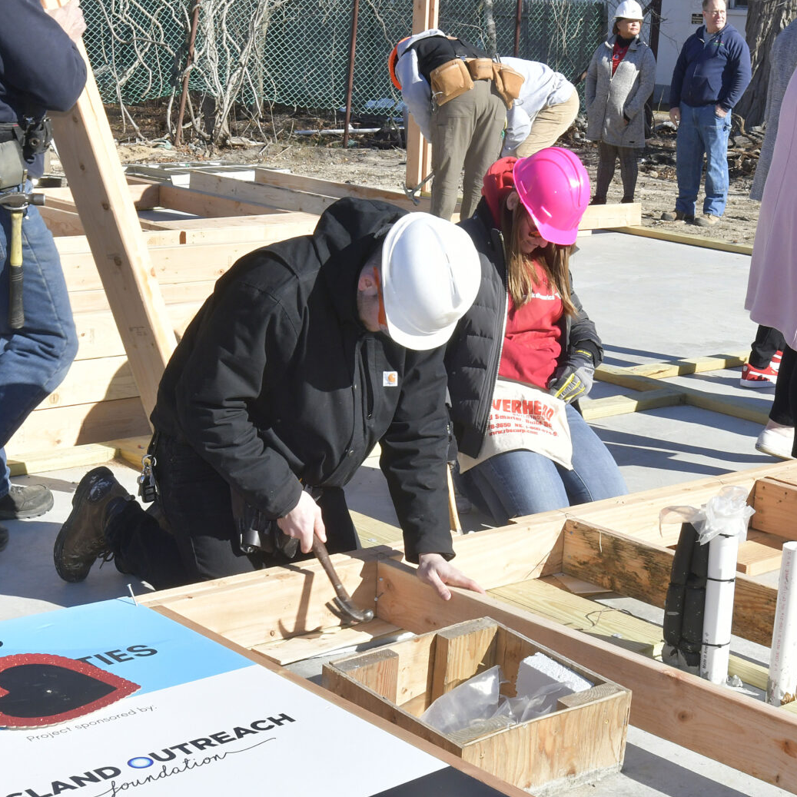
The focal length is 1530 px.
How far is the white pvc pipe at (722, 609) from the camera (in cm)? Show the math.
Edge pixels: (725, 534), (710, 682)
Actual size ≈ 33.6 cm
Size in the image = √((725 - 710)² + (682 - 534)²) = 149 px
Distance from the camera = focal length · actual size / size in the image = 1530 · 33.6 / 149 = 345.0 cm
